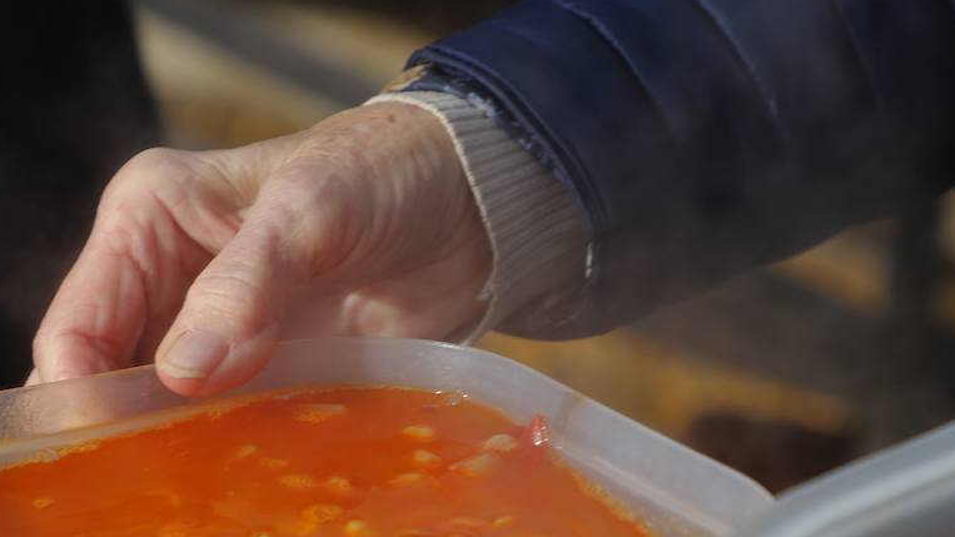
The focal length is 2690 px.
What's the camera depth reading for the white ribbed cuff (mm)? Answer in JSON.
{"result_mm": 707}
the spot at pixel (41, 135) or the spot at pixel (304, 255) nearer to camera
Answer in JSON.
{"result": "spot at pixel (304, 255)"}
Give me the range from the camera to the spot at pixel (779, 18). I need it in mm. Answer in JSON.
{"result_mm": 717}
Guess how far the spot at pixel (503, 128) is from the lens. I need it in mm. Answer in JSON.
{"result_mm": 707}
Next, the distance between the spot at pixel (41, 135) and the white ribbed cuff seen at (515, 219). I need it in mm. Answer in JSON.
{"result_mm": 250}
